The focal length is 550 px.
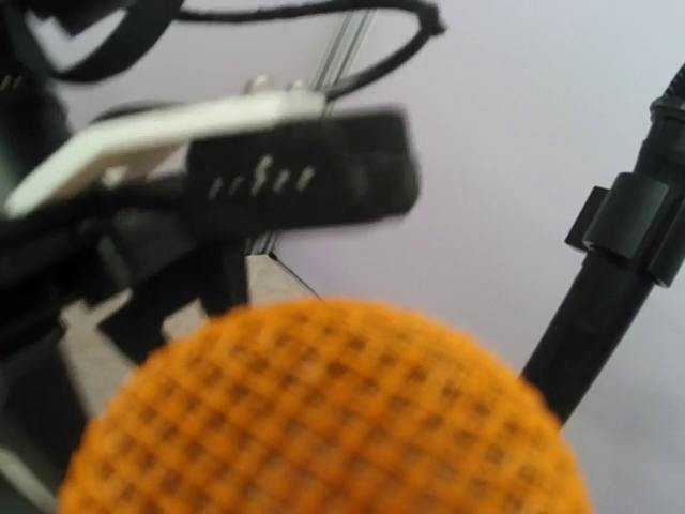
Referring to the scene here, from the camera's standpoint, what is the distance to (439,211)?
65.8 cm

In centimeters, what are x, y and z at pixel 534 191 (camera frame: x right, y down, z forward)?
(21.9, -7.3, 58.3)

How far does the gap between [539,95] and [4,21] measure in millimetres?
548

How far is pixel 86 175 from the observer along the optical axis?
123 millimetres

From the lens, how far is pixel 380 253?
714mm

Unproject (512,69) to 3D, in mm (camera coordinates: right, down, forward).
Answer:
(199, -214, 586)

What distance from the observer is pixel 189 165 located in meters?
0.114

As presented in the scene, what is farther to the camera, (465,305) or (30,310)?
(465,305)

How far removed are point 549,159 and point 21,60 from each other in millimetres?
539

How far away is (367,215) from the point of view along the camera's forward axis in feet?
0.346

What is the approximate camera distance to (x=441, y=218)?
0.656 metres

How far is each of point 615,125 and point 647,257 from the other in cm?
35.9

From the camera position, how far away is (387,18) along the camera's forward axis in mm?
679

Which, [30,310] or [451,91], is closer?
[30,310]

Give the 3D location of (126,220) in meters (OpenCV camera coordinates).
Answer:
(-0.058, -0.010, 0.145)

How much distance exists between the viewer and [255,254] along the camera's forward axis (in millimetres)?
817

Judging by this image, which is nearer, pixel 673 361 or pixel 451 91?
pixel 673 361

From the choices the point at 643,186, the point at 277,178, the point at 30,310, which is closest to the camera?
the point at 277,178

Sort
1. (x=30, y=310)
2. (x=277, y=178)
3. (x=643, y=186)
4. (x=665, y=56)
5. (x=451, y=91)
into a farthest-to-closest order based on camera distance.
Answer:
(x=451, y=91) → (x=665, y=56) → (x=643, y=186) → (x=30, y=310) → (x=277, y=178)

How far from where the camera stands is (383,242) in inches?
27.95

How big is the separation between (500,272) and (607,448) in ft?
0.762

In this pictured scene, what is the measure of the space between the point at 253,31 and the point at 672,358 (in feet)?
1.928

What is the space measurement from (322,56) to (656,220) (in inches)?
22.91
